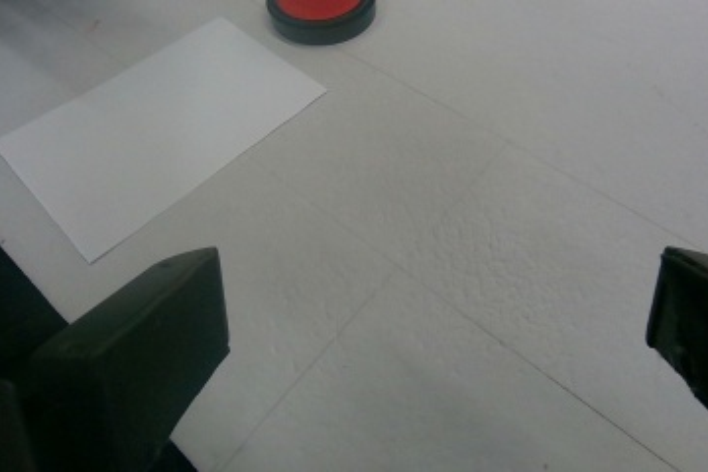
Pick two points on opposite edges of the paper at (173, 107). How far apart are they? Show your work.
True size ≈ 14.5 cm
Endpoints: (42, 203), (258, 45)
Size in the image = √((258 − 42)² + (203 − 45)²) = 268 px
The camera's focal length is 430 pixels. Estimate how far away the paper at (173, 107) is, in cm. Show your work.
Distance from the camera = focal length × true size ÷ size in the image = 430 × 14.5 ÷ 268 = 23.3 cm
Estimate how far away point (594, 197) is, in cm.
20.8
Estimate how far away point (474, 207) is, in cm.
20.5
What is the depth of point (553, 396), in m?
0.164
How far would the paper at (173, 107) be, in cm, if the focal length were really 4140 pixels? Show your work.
Distance from the camera = focal length × true size ÷ size in the image = 4140 × 14.5 ÷ 268 = 224.0 cm
